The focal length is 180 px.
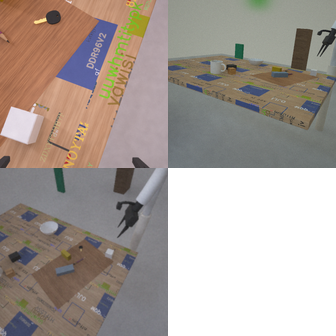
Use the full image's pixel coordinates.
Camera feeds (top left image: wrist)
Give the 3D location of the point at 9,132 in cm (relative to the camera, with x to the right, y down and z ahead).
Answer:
(-10.6, 6.9, 24.6)

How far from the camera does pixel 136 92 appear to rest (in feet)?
3.367

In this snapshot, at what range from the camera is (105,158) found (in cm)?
94.4

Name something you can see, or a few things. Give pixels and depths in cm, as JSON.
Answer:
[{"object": "block", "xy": [22, 126], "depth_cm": 24.8}, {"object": "key", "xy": [50, 18], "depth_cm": 33.4}]

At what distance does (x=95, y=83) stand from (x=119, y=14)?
0.459 feet

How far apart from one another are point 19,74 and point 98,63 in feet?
0.469

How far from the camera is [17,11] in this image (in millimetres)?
343

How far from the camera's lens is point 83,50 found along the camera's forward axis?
1.048 feet

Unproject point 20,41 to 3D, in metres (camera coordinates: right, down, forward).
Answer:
(-0.120, -0.079, 0.327)

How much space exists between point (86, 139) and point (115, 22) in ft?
0.704

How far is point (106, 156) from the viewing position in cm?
94.7

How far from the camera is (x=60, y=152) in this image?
0.279 metres

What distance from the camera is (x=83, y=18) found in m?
0.335

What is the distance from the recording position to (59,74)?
1.017 feet
